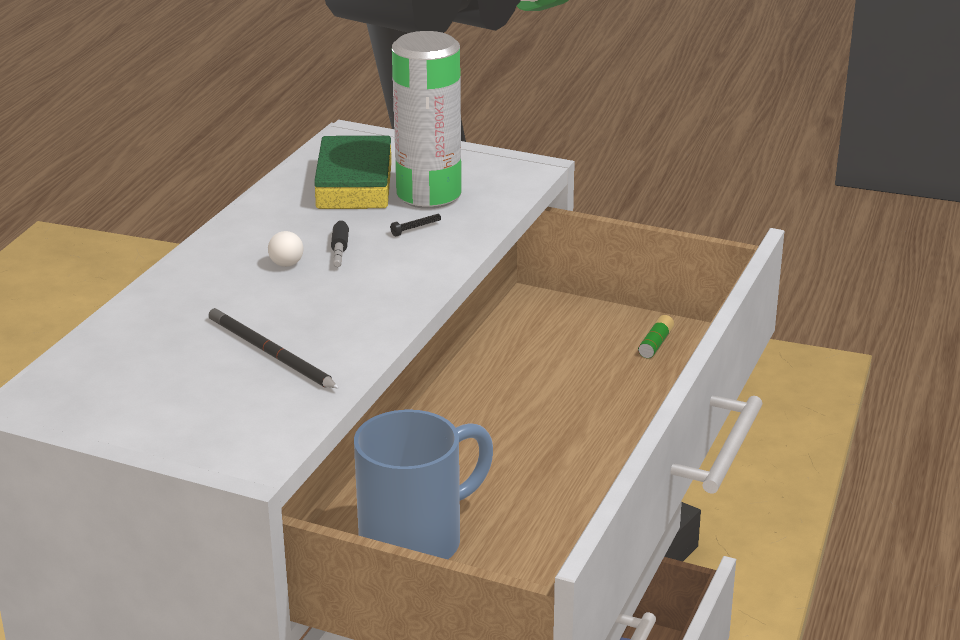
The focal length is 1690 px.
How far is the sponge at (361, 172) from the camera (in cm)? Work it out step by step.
True span ≈ 6.0 cm
Opposite edges: (316, 172), (390, 172)
Apparent span = 390 - 316 = 74 px
Distance from the camera = focal length · true span / apparent span = 1690 · 6.0 / 74 = 137.0 cm
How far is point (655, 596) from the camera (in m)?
1.59
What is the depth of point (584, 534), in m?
1.02
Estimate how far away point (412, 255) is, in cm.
129.3
